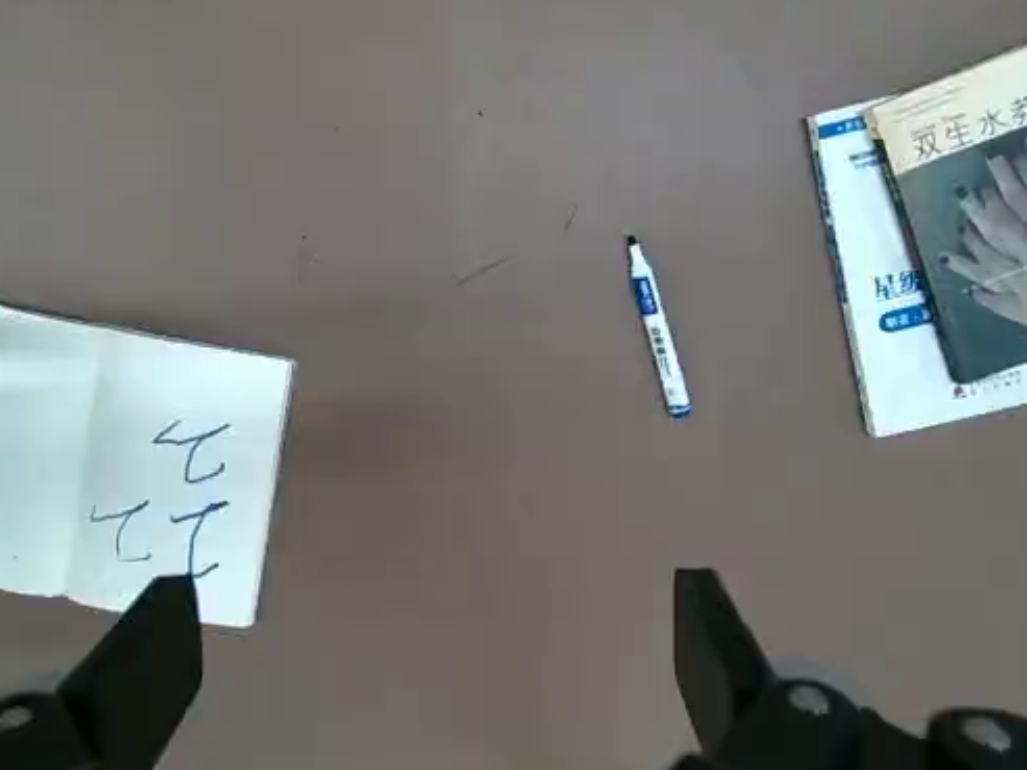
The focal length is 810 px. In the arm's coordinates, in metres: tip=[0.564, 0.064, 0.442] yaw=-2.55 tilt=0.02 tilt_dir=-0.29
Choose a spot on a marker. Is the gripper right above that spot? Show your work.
Marker: pixel (640, 273)
Spot straight below the gripper: (486, 308)
Gap right in the picture ≈ 0.110 m
Gap up in the picture ≈ 0.025 m
Picture right, in the arm's axes = (cos(yaw), sin(yaw)) = (cos(-2.55), sin(-2.55)) = (-0.830, -0.558)
Picture up, in the arm's axes = (-sin(yaw), cos(yaw)) = (0.558, -0.830)
Move = gap right × picture right + gap up × picture up = 0.110 × (-0.830, -0.558) + 0.025 × (0.558, -0.830) = (-0.077, -0.082) m
Goal = tip + move = (0.564, 0.064) + (-0.077, -0.082) = (0.487, -0.018) m
Distance to move = √((-0.077)² + (-0.082)²) = 0.112 m
Lined up (within 0.02 m)? 0.112 ≥ 0.02, so no
